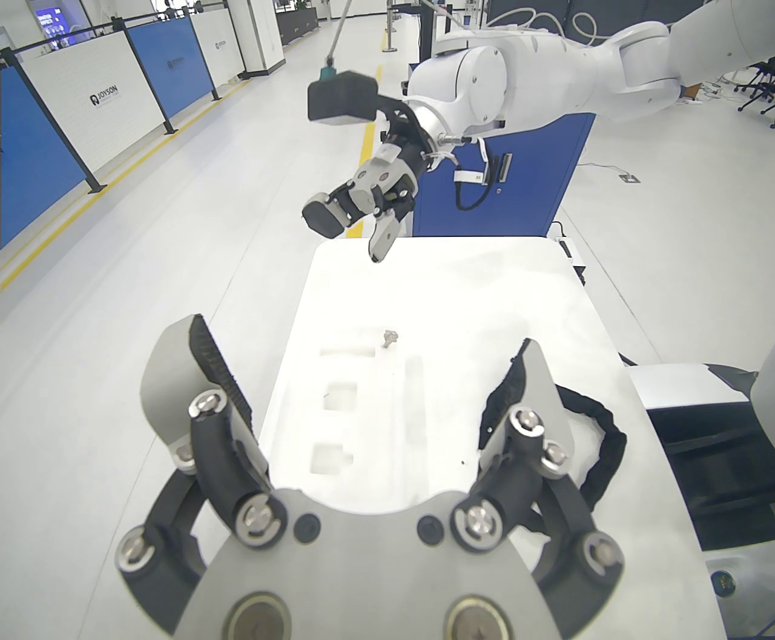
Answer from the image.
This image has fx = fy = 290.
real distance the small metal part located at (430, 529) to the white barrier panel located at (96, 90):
418.0 cm
